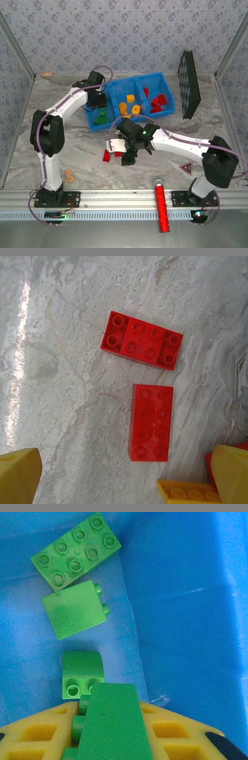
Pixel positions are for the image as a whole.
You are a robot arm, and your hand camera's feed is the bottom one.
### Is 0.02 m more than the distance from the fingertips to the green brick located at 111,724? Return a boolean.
false

